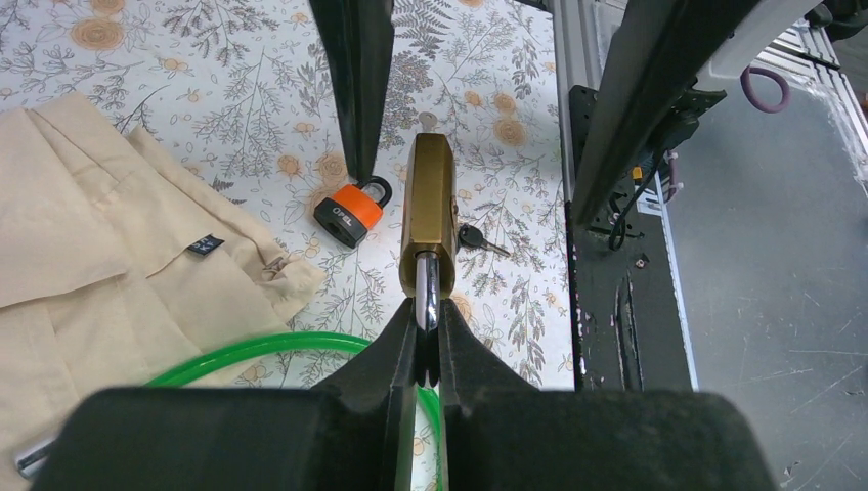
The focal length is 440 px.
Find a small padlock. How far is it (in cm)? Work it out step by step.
Position in the image: (348, 212)
Endpoints: (340, 189), (375, 224)
Size in pixels = √((375 - 340)² + (224 - 189)²) = 49 px
Actual size ≈ 4.2 cm
Distance from the camera = focal length · actual size / size in pixels = 440 · 4.2 / 49 = 37.7 cm
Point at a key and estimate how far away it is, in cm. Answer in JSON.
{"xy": [471, 239], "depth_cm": 41.2}
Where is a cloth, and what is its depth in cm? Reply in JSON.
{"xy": [122, 304], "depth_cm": 26.5}
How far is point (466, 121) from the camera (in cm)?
47.9
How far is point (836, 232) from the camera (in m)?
0.59
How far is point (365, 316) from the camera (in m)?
0.36
